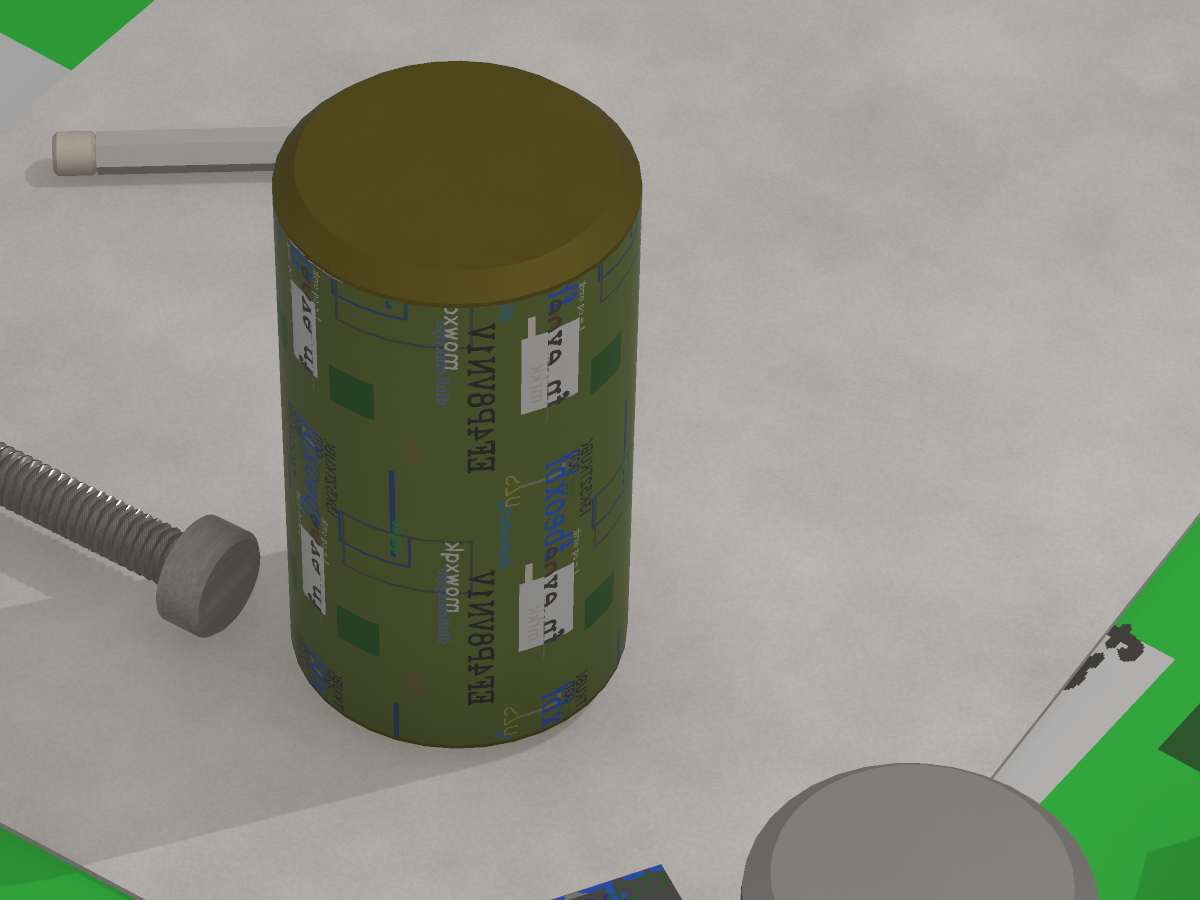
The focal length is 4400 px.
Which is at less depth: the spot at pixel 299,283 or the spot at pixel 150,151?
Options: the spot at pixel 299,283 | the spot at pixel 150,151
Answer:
the spot at pixel 299,283
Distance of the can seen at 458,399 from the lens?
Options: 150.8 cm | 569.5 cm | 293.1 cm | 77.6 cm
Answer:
77.6 cm
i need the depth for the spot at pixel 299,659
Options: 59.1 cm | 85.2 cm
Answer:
85.2 cm
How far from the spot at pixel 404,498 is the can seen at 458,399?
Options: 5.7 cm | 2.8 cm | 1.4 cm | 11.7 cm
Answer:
2.8 cm
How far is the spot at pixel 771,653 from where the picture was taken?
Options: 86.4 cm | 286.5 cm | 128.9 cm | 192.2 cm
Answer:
86.4 cm
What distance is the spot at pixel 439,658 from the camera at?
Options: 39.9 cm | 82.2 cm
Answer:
82.2 cm
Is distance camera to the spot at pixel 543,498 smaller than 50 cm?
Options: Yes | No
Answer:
No
